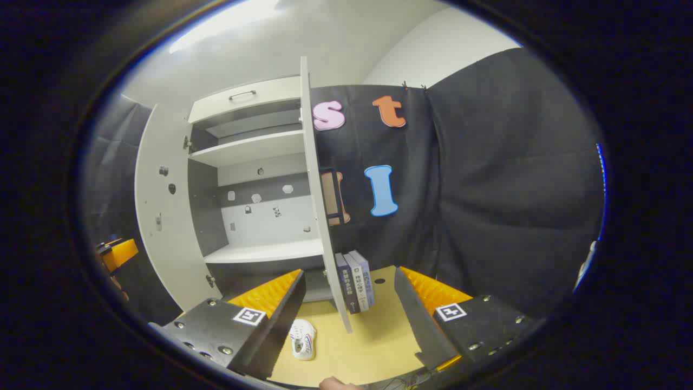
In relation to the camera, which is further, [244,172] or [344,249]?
[344,249]

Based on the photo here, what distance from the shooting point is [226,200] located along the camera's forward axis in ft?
2.341

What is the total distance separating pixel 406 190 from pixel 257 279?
978 millimetres

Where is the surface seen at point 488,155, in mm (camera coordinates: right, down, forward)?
(730, -257, 654)

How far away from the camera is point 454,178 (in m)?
0.885

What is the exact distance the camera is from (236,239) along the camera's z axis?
0.730 meters

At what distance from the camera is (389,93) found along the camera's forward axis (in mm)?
963

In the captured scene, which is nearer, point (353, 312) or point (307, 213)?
point (353, 312)

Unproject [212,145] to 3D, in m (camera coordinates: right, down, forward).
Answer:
(-0.650, -0.294, 0.604)

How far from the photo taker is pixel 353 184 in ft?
3.085

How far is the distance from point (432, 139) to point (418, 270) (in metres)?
1.017

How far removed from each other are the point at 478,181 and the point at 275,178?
1.051 meters

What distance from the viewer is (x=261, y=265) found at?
73.1cm

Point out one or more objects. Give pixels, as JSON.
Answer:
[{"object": "shoe", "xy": [303, 338]}]

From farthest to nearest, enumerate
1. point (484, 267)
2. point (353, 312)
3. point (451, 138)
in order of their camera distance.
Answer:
point (451, 138) > point (484, 267) > point (353, 312)

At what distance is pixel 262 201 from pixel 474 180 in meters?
1.109

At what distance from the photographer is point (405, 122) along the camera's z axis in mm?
967

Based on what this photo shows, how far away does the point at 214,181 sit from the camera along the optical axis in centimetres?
66.0
